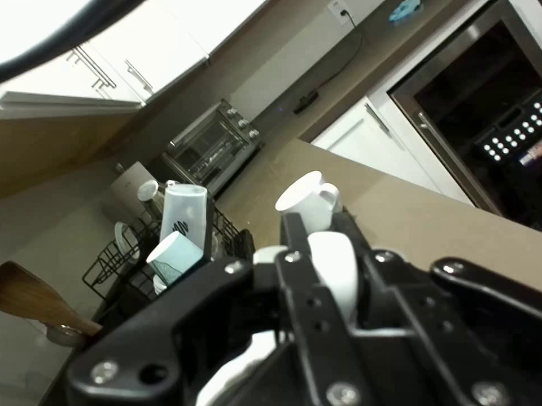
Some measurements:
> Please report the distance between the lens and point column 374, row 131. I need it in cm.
144.9 cm.
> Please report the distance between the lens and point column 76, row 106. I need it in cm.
79.6 cm.
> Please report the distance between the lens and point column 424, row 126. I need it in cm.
146.1 cm.
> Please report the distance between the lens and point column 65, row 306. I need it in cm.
58.0 cm.
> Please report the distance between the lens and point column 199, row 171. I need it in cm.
161.7 cm.
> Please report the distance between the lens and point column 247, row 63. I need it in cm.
188.5 cm.
